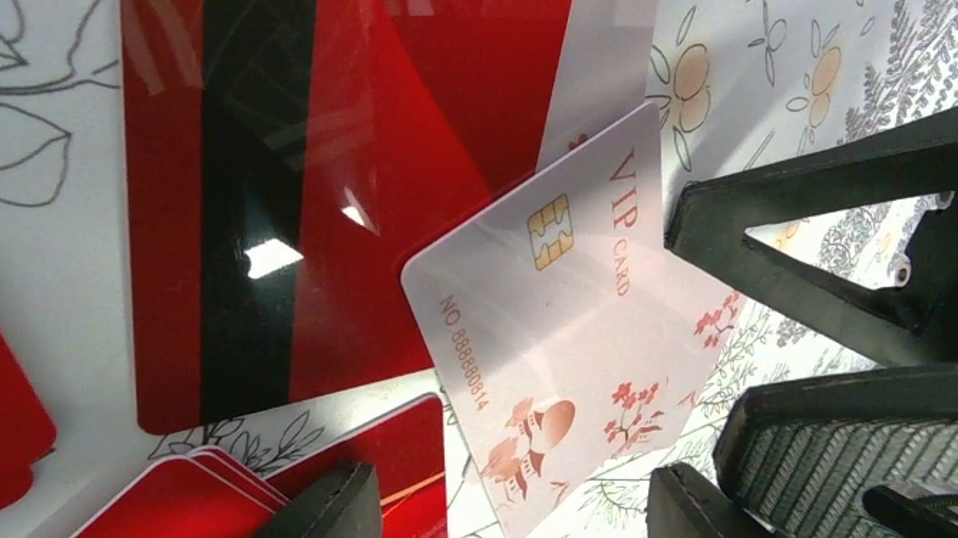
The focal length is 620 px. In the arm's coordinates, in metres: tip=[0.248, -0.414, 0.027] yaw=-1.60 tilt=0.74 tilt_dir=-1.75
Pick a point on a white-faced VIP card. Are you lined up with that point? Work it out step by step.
White-faced VIP card: at (534, 293)
Where the gripper would land if lowered straight down: (446, 431)
Error right in the image ≈ 0.019 m
Error up in the image ≈ 0.020 m
Image right, in the arm's axes = (cos(yaw), sin(yaw)) = (cos(-1.60), sin(-1.60)) = (-0.029, -1.000)
Image up, in the arm's axes = (-sin(yaw), cos(yaw)) = (1.000, -0.029)
Move = error right × image right + error up × image up = 0.019 × (-0.029, -1.000) + 0.020 × (1.000, -0.029) = (0.019, -0.020) m
Target = tip + move = (0.248, -0.414) + (0.019, -0.020) = (0.267, -0.434) m
Distance to move = √(0.019² + (-0.020)²) = 0.028 m
Lined up (within 0.02 m)? 0.028 ≥ 0.02, so no
